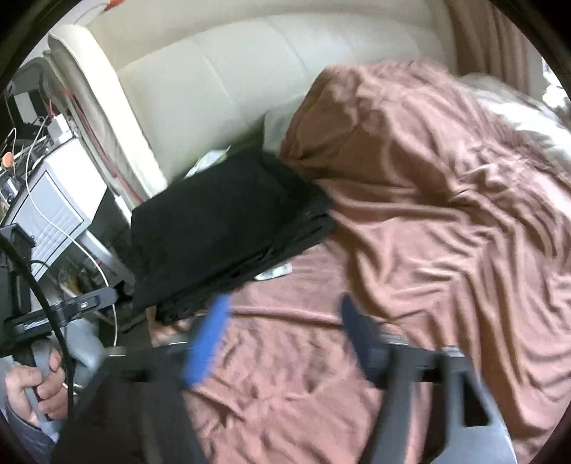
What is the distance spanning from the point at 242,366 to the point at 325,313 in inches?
4.06

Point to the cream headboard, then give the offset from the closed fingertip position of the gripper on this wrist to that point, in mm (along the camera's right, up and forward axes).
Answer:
(228, 82), offset (-120, 404, 259)

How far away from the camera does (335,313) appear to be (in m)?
0.225

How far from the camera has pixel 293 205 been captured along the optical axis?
0.907 ft

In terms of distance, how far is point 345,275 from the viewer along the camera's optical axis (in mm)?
246

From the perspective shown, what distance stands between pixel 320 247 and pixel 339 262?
34mm

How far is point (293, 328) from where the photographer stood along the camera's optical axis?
0.750 feet

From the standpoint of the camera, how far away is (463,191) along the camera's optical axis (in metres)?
0.228

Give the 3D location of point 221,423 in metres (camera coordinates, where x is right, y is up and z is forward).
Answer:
(-0.060, -0.169, 0.165)

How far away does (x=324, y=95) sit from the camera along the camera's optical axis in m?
0.300

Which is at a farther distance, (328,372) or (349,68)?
(349,68)

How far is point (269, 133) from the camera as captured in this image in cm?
42.1

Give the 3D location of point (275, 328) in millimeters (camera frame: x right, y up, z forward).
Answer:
(-8, -85, 233)

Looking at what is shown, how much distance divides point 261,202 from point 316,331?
0.565ft

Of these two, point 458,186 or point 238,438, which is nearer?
point 238,438

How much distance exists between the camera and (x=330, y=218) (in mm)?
280

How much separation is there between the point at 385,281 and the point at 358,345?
17.1 cm
